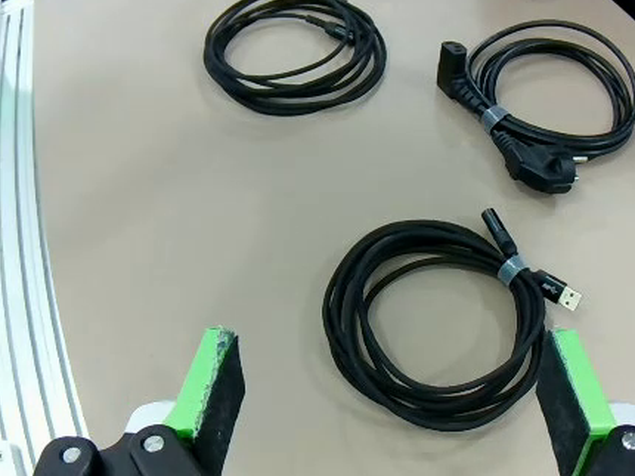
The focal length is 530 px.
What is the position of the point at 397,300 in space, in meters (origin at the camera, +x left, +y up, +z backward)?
(-0.051, -0.040, -0.334)

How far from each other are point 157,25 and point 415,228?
34.6cm

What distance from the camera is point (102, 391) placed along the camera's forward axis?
0.318m

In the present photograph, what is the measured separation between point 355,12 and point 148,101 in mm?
203

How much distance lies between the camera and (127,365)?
1.070ft

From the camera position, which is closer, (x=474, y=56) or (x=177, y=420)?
(x=177, y=420)

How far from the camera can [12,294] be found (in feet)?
1.725

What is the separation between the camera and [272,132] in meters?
0.411

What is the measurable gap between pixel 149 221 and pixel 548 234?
287 millimetres

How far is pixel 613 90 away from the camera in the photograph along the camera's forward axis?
0.404 m

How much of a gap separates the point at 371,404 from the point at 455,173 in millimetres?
178

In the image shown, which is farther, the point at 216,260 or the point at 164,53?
the point at 164,53

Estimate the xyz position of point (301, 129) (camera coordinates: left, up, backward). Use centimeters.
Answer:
(1.3, 8.5, -41.0)

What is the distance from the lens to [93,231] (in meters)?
0.380

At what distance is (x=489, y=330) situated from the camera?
31.9 centimetres

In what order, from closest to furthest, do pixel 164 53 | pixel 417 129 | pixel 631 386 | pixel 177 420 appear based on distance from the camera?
pixel 177 420 → pixel 631 386 → pixel 417 129 → pixel 164 53

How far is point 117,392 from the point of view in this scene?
0.317m

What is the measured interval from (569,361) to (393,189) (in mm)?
271

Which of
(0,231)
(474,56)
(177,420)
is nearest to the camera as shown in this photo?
(177,420)

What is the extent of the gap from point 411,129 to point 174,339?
233 mm

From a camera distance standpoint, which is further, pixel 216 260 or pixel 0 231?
pixel 0 231

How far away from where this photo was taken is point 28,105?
0.671 m

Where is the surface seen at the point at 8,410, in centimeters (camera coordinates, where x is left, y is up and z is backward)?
(32.1, -17.1, -46.1)
